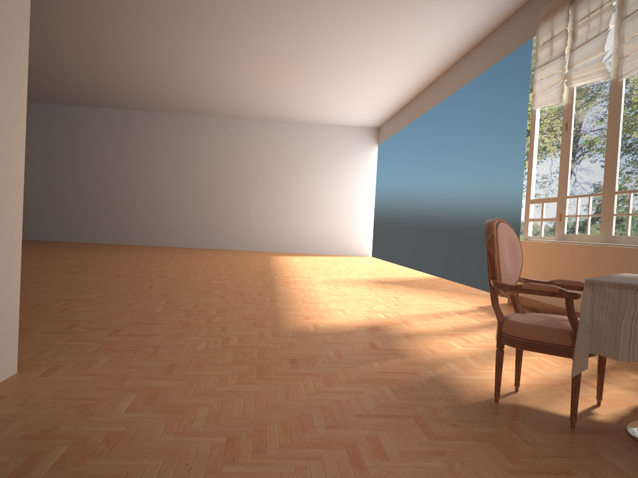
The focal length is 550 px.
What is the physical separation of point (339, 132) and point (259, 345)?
45.5 ft

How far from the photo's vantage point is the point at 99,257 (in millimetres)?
10950

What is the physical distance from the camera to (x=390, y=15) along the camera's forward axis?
8.14 metres

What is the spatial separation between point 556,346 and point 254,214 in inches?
579

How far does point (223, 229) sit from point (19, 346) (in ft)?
44.0

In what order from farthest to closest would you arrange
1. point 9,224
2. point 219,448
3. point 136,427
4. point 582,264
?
point 582,264 → point 9,224 → point 136,427 → point 219,448

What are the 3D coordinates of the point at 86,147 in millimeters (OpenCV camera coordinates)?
(-6847, -2902, 16255)

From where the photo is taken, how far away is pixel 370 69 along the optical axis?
35.8 feet

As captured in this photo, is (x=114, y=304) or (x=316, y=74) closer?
(x=114, y=304)

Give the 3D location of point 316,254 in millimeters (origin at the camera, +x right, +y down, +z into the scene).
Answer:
(-65, 275, 16560)

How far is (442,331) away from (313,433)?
271cm

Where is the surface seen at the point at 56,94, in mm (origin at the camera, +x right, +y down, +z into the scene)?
(-7053, -4054, 14838)

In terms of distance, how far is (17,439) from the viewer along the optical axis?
2008 millimetres

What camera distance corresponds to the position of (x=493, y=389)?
9.87ft

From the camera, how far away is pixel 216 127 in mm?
16595

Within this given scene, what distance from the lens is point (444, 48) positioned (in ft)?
31.0

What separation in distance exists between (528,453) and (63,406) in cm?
193

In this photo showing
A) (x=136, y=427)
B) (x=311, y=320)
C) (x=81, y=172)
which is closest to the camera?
(x=136, y=427)

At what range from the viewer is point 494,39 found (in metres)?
8.47

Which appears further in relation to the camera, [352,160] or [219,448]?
[352,160]

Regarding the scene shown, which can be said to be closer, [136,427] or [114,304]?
[136,427]

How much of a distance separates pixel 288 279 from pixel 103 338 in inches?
191

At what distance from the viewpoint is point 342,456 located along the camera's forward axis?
6.60ft
